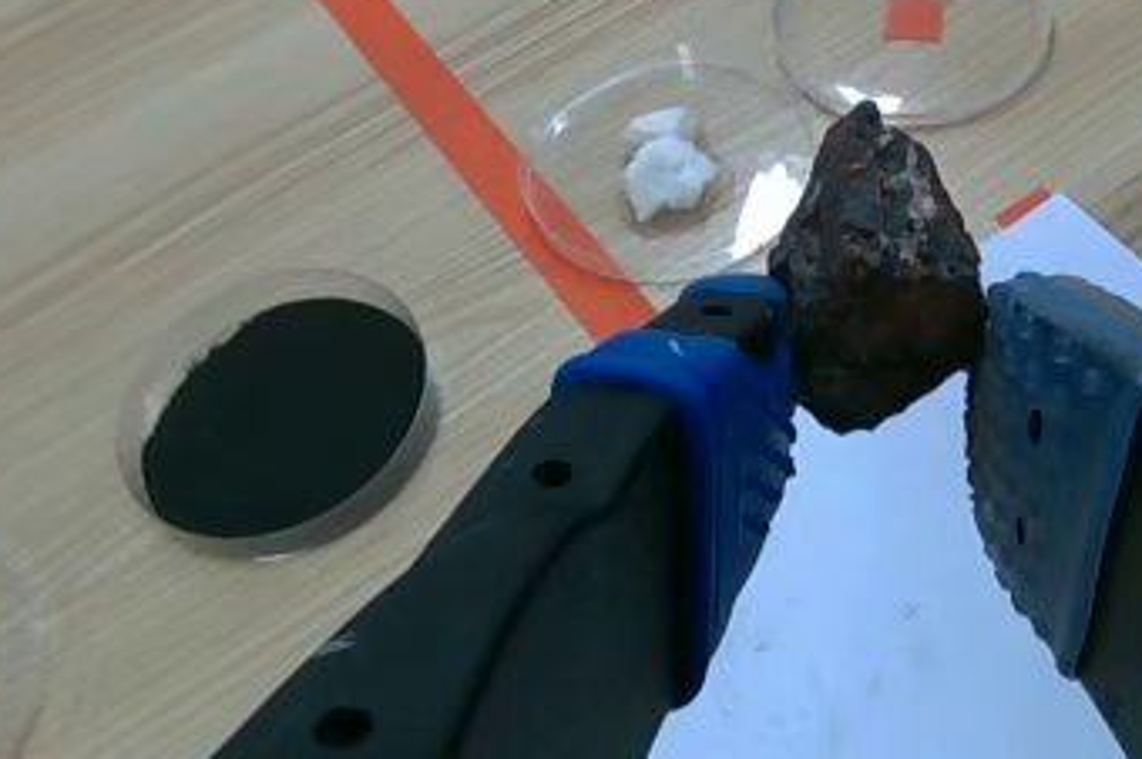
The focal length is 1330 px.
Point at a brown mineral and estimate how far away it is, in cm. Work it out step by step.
Location: (874, 260)
Opposite edges: (780, 284), (973, 241)
Apparent span = √((973 - 780)² + (284 - 241)²) = 198 px
True span ≈ 2.2 cm
Depth = focal length · true span / apparent span = 1330 · 2.2 / 198 = 14.8 cm
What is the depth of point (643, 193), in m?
0.390
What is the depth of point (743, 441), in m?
0.129
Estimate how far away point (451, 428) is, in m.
0.363
